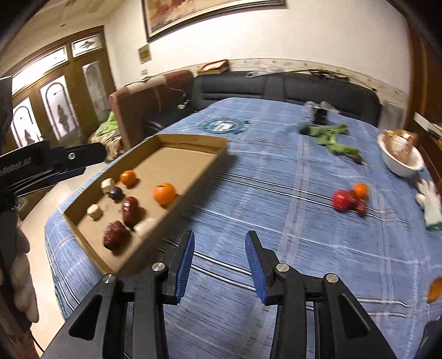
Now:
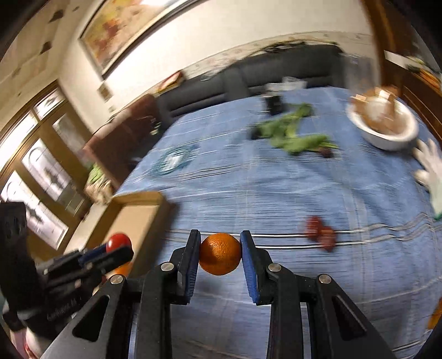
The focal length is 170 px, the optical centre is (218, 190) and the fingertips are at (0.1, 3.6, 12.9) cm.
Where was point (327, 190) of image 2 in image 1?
[359, 180]
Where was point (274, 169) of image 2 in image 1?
[323, 156]
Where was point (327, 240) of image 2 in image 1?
[362, 206]
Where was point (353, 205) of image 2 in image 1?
[376, 194]
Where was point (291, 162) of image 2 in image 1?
[334, 157]
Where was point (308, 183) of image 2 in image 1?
[346, 172]
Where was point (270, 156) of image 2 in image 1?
[318, 148]
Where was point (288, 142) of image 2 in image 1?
[332, 143]
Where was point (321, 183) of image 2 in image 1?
[355, 174]
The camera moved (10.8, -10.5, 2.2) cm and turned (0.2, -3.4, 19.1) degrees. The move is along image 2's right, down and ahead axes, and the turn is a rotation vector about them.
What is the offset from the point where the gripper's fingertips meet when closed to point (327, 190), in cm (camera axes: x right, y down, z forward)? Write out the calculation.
Same point in image 1: (359, 180)
Lens distortion: too large to triangulate
Estimated depth ~ 19.7 cm
Right of the camera ~ 14.8 cm
Down from the camera ~ 0.0 cm
From the fingertips = (right, down, depth) - fingertips = (14.8, 0.0, 19.7) - (0.1, 3.6, 12.9) = (14.7, -3.6, 6.8) cm
Between the fingers? no
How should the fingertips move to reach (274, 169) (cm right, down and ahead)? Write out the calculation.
Same point in image 1: (323, 156)
Lens distortion: too large to triangulate
Estimated depth ~ 26.8 cm
Right of the camera ~ 9.2 cm
Down from the camera ~ -3.5 cm
From the fingertips = (right, down, depth) - fingertips = (9.2, -3.5, 26.8) - (0.1, 3.6, 12.9) = (9.1, -7.1, 13.9) cm
Between the fingers? no
